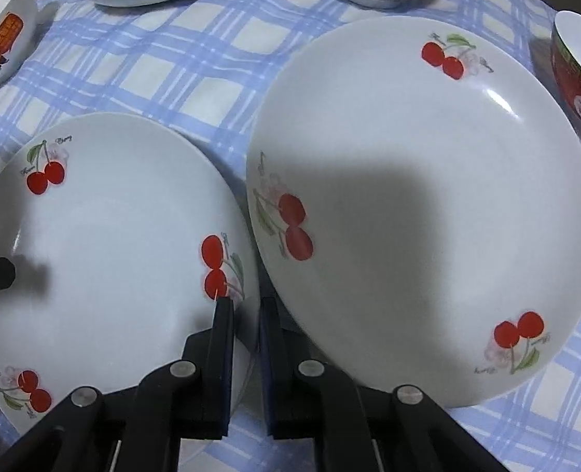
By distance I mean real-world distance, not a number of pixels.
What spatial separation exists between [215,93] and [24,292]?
166 mm

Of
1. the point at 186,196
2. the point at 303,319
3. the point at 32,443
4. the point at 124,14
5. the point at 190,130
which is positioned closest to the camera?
the point at 32,443

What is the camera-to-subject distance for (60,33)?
19.6 cm

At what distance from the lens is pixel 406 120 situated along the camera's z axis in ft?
0.50

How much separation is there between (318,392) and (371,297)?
72mm

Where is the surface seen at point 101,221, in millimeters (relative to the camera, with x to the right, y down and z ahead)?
(-100, -7, 149)

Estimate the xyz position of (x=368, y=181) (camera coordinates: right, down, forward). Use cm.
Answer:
(3.7, -2.5, 14.8)

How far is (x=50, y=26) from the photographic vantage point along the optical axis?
8.04 inches

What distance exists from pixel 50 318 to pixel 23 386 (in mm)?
48

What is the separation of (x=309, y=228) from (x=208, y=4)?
0.581 feet

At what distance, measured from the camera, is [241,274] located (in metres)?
0.12

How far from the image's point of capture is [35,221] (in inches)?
5.80

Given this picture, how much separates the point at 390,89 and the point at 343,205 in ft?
0.24

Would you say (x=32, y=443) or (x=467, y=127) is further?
(x=467, y=127)

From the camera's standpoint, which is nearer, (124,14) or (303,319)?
(303,319)

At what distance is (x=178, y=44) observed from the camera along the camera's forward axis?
172 millimetres

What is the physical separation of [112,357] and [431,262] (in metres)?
0.16

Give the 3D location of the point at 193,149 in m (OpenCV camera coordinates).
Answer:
(-0.041, -0.037, 0.129)

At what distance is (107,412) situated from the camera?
0.197 feet

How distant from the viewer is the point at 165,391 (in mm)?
65

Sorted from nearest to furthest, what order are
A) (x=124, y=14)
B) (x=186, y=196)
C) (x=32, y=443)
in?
1. (x=32, y=443)
2. (x=186, y=196)
3. (x=124, y=14)

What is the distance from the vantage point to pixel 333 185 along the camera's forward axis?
14.7cm

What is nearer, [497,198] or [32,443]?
[32,443]
